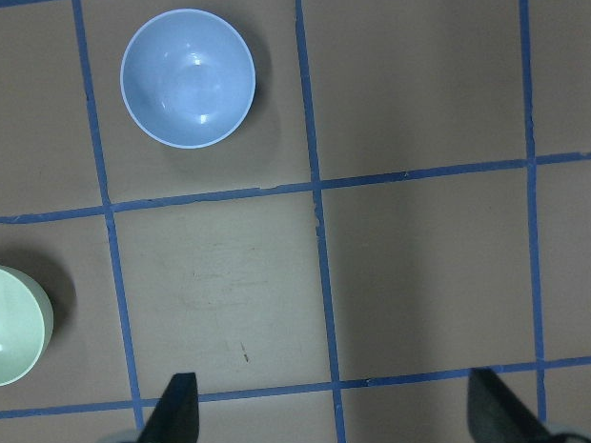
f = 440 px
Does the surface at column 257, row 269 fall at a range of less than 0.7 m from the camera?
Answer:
yes
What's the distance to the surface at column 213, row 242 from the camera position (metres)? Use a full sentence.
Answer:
In this image, the depth of the surface at column 213, row 242 is roughly 0.513 m.
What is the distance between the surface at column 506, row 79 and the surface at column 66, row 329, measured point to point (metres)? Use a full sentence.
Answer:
The 3D distance between the surface at column 506, row 79 and the surface at column 66, row 329 comes to 0.582 m.
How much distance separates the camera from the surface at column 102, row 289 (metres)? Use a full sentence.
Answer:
The photo places the surface at column 102, row 289 at a depth of 0.522 m.
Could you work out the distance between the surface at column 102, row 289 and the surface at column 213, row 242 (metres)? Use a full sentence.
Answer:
distance from the surface at column 102, row 289 to the surface at column 213, row 242 is roughly 0.145 m
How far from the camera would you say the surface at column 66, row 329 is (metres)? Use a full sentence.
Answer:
From the lens, the surface at column 66, row 329 is about 0.528 m away.
